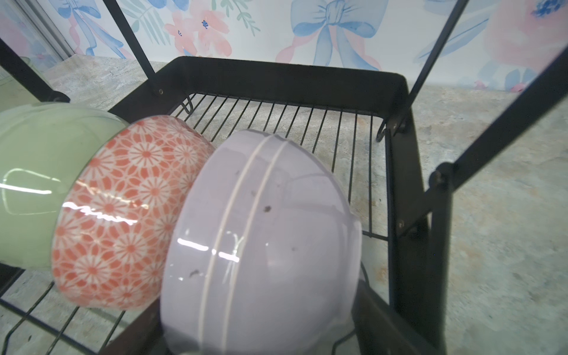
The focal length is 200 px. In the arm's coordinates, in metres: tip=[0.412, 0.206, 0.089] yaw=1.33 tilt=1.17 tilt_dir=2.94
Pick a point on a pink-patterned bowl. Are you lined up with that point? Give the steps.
Pink-patterned bowl: pixel (123, 203)
Where the gripper would land if it went straight down: (274, 315)
Offset right in the picture ≈ -0.057 m
Offset up in the picture ≈ 0.024 m
Picture right, in the arm's axes = (cos(yaw), sin(yaw)) = (cos(1.33), sin(1.33)) = (0.238, 0.971)
Picture up, in the arm's axes = (-sin(yaw), cos(yaw)) = (-0.971, 0.238)
Move = offset right * picture right + offset up * picture up = -0.057 * (0.238, 0.971) + 0.024 * (-0.971, 0.238) = (-0.037, -0.050) m
New position = tip + move = (0.412, 0.206) + (-0.037, -0.050) = (0.375, 0.156) m
Length of the move = sqrt((-0.037)^2 + (-0.050)^2) = 0.062 m
Lined up (within 0.02 m)? 0.062 >= 0.02, so no
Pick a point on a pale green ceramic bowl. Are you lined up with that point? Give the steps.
Pale green ceramic bowl: pixel (52, 136)
Where the gripper would land if it went straight down: (274, 315)
Offset right in the picture ≈ -0.119 m
Offset up in the picture ≈ 0.068 m
Picture right, in the arm's axes = (cos(yaw), sin(yaw)) = (cos(1.33), sin(1.33)) = (0.238, 0.971)
Picture up, in the arm's axes = (-sin(yaw), cos(yaw)) = (-0.971, 0.238)
Move = offset right * picture right + offset up * picture up = -0.119 * (0.238, 0.971) + 0.068 * (-0.971, 0.238) = (-0.094, -0.099) m
New position = tip + move = (0.412, 0.206) + (-0.094, -0.099) = (0.318, 0.107) m
Length of the move = sqrt((-0.094)^2 + (-0.099)^2) = 0.137 m
Lined up (within 0.02 m)? 0.137 >= 0.02, so no
